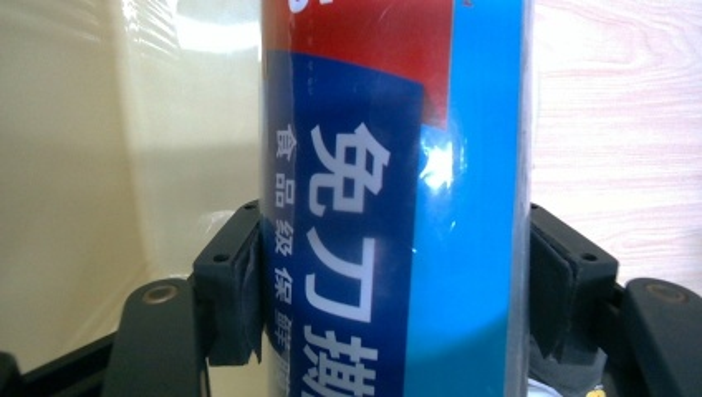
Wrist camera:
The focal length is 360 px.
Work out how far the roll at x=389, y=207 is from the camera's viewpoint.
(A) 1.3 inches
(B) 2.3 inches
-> B
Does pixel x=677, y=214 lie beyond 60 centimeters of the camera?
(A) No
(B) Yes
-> A
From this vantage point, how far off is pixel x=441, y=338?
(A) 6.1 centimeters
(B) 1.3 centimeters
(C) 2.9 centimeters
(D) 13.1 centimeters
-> A
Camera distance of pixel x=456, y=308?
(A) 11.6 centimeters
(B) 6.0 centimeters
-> B
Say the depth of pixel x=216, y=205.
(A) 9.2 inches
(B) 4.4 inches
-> A
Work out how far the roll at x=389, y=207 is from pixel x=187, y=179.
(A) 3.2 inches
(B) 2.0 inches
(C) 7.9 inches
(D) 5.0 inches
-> C
